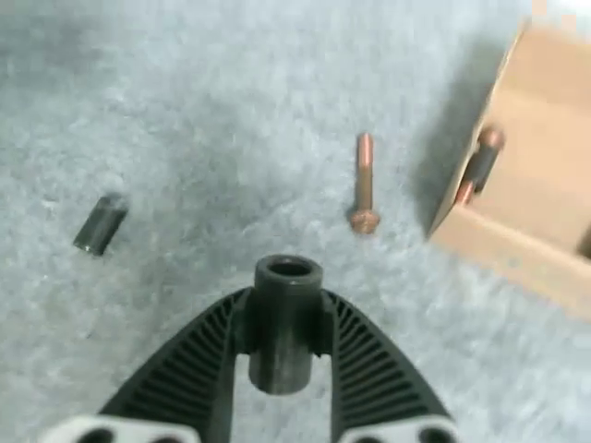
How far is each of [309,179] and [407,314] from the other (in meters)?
0.109

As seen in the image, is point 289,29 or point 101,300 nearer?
point 101,300

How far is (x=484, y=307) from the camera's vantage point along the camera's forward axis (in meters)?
0.252

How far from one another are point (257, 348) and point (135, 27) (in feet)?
1.030

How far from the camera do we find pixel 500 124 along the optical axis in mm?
304

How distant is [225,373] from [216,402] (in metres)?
0.011

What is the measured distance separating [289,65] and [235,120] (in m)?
0.063

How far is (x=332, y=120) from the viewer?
0.304 meters

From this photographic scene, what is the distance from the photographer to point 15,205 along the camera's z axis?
27.3cm

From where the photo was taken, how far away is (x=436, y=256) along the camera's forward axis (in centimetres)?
26.5

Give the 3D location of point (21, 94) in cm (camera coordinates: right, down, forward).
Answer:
(-21.1, -9.5, 30.9)

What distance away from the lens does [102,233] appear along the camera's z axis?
253 millimetres

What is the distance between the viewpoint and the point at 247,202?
0.277 meters

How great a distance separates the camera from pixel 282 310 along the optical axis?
0.113 metres

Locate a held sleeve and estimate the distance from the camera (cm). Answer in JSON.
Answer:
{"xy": [287, 342], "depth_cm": 11.5}

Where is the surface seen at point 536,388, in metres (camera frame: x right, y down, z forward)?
(0.129, 0.093, 0.234)

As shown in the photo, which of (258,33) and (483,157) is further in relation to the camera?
(258,33)

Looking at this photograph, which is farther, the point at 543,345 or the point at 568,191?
the point at 568,191
